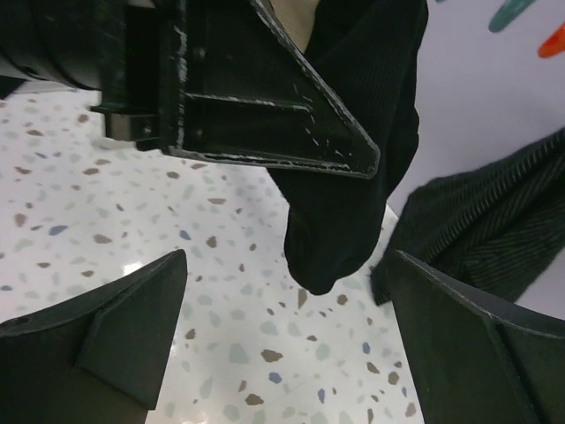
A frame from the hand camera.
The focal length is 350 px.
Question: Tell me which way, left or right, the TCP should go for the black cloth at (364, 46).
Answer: right

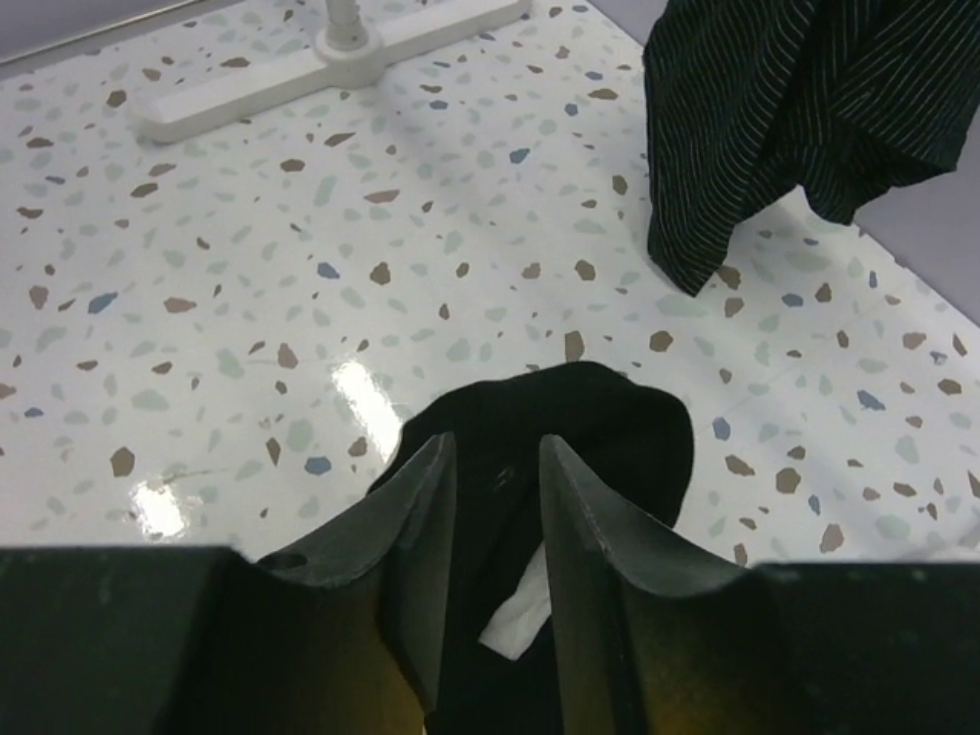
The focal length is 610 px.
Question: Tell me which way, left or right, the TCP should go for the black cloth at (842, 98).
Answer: right

